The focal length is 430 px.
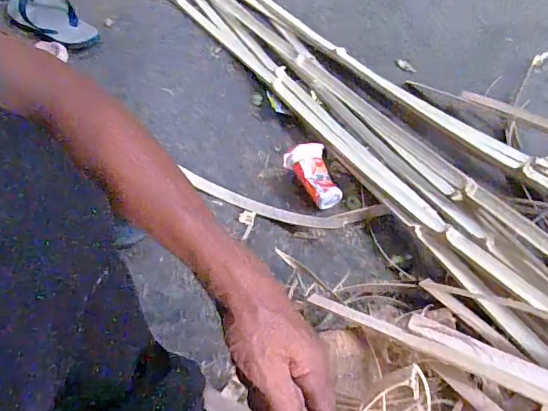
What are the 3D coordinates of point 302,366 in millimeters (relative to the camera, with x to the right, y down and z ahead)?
(22, 119, 329)

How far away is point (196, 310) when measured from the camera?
23.80 inches

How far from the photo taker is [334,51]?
818 millimetres

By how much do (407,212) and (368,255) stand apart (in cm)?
8.4

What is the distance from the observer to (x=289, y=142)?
0.726 metres

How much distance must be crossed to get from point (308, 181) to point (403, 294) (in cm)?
20.7

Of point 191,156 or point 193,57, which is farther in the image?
point 193,57

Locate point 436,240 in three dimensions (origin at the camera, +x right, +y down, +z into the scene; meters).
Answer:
(0.209, 0.044, 0.538)

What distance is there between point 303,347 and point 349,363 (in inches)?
7.42

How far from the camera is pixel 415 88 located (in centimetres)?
79.5

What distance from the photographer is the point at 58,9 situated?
1.002m

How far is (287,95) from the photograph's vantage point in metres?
0.788

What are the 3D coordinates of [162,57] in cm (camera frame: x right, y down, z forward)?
(-24.2, -32.4, 94.7)

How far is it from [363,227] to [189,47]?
595 millimetres

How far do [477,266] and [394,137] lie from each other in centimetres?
25.9

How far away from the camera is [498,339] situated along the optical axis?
468 mm

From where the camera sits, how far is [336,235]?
2.030 feet

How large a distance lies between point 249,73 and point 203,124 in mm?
145

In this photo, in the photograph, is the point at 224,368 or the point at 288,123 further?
the point at 288,123

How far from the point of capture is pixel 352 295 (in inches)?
22.26

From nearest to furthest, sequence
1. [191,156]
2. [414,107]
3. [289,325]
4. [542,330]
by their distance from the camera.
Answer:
[289,325]
[542,330]
[414,107]
[191,156]

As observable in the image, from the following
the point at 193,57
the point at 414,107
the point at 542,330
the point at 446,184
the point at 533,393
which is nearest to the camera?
the point at 533,393

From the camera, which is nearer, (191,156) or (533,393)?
(533,393)
